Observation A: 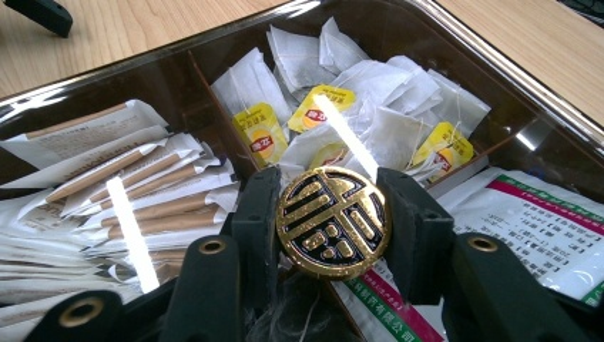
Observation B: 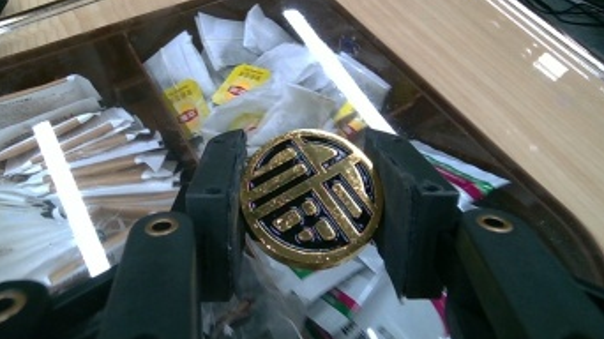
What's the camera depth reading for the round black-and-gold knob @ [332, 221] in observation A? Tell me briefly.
Approximately 9 centimeters.
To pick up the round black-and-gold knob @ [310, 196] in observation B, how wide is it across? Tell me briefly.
About 3 centimeters.
